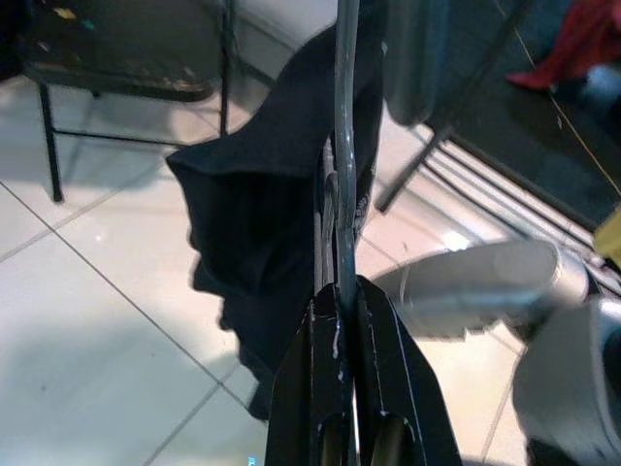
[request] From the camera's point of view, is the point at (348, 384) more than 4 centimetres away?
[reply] yep
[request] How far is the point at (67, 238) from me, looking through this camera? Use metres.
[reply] about 0.820 metres
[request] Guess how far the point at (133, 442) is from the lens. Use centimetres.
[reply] about 67.0 centimetres
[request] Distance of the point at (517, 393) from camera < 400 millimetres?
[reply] yep
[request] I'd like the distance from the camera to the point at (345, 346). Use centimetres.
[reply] about 7.9 centimetres
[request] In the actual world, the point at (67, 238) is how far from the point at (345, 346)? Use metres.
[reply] about 0.911 metres
